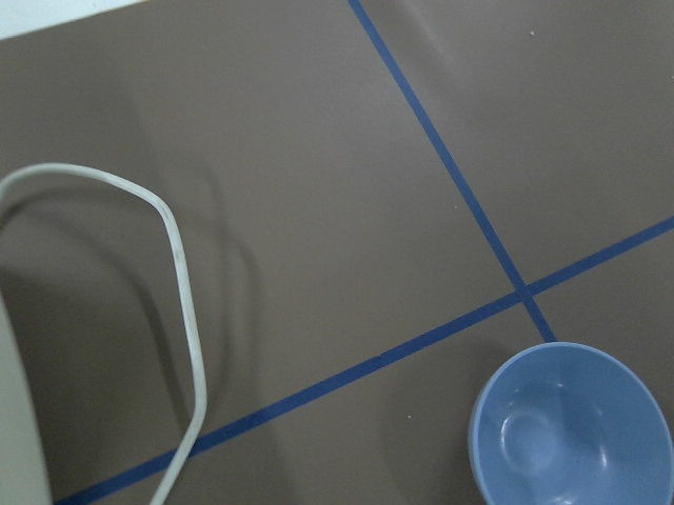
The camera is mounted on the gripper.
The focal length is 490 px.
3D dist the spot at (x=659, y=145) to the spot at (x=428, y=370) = 32.4 centimeters.
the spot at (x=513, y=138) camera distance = 45.7 centimeters.
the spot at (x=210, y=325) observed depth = 37.3 centimeters.
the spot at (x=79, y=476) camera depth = 33.2 centimeters.
